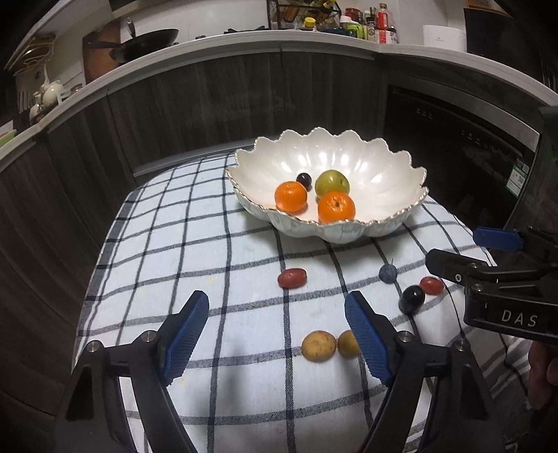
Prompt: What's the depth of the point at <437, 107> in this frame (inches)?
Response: 16.1in

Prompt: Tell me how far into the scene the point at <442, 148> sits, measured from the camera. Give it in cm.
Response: 45.7cm

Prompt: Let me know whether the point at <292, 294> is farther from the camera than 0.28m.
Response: no

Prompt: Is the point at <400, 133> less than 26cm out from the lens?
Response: no

